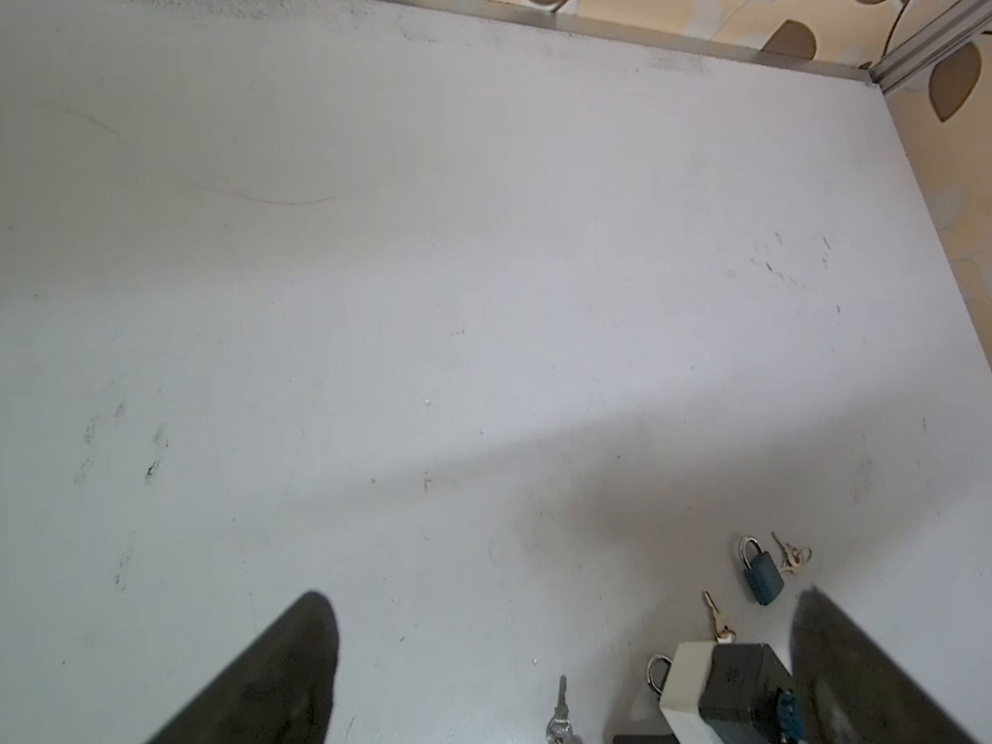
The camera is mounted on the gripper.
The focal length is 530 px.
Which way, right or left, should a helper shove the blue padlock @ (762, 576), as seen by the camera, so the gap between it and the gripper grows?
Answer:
right
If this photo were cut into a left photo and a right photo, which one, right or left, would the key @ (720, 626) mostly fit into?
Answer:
right
